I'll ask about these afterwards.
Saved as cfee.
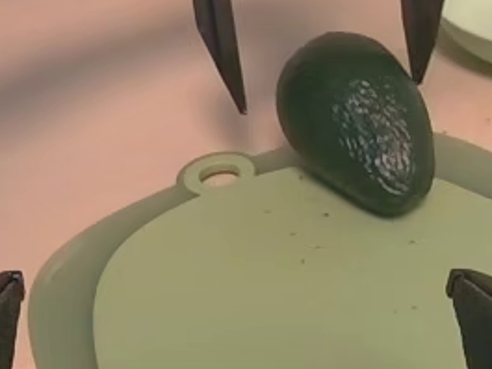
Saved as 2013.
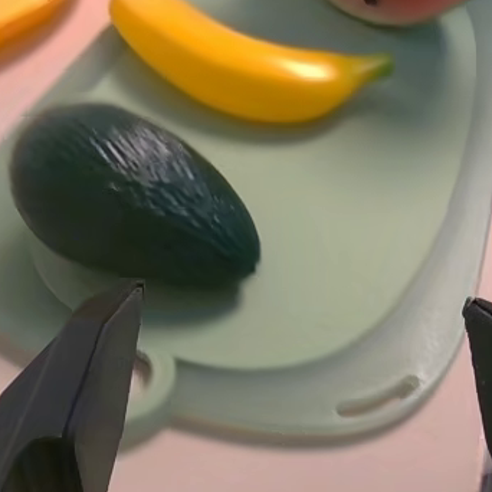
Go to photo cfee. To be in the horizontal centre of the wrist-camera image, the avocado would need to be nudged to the left.
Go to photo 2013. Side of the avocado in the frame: left.
